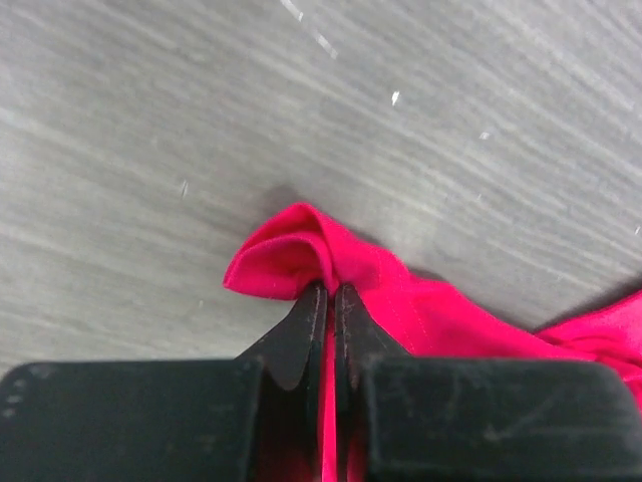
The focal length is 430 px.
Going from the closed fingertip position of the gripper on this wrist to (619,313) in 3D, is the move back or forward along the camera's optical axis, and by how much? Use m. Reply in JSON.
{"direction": "forward", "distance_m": 0.039}

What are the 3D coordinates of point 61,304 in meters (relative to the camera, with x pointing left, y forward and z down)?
(0.078, 0.132, 0.019)

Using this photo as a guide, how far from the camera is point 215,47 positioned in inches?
4.76

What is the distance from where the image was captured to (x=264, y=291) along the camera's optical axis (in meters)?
0.143

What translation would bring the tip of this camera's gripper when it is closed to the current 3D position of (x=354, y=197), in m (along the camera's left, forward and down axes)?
(-0.009, -0.005, -0.033)

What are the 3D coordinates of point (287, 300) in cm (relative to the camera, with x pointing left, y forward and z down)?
(1.2, 15.1, 2.1)

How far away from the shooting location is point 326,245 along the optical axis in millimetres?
135

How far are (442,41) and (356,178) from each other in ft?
0.167

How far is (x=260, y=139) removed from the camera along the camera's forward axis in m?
0.131

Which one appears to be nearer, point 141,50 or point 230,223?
point 141,50

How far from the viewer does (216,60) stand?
0.122 metres

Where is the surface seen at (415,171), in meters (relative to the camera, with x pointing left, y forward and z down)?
(-0.032, 0.147, -0.024)

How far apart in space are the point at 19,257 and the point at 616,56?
8.18 inches

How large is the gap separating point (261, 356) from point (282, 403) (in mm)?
36

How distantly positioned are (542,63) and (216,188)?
0.387ft

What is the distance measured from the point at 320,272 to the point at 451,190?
0.183 feet

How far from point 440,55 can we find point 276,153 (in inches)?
2.41

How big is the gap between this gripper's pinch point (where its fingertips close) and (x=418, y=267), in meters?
0.037

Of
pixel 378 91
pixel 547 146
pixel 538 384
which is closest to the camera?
pixel 538 384

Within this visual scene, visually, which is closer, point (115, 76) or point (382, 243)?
point (115, 76)

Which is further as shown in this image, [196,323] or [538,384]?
[196,323]

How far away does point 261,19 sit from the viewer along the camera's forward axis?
0.399 feet

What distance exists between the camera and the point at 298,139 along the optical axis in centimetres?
13.4

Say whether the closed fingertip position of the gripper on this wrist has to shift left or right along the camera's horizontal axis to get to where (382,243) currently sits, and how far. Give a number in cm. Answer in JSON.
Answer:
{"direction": "right", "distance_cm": 2.0}

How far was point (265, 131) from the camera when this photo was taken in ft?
0.430

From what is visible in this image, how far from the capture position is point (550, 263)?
175mm

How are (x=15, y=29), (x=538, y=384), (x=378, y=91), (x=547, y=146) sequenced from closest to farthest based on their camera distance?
(x=538, y=384) → (x=15, y=29) → (x=378, y=91) → (x=547, y=146)
